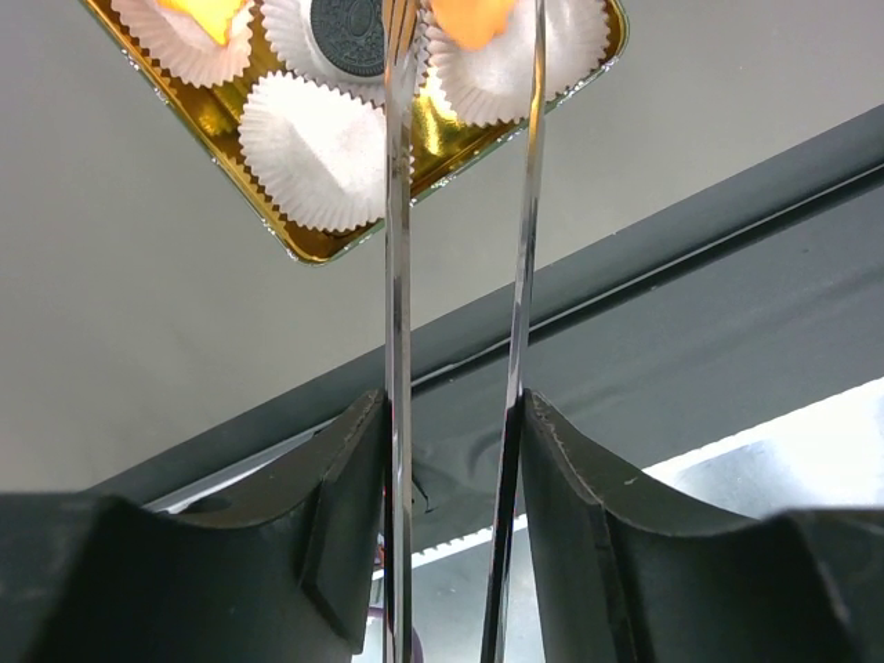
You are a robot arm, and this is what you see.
For reaching the orange cookie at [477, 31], does the gold-lined tin at [449, 145] go up or down in the picture?
up
Would 300mm of travel straight ahead put the fingertips short of the orange cookie?
No.
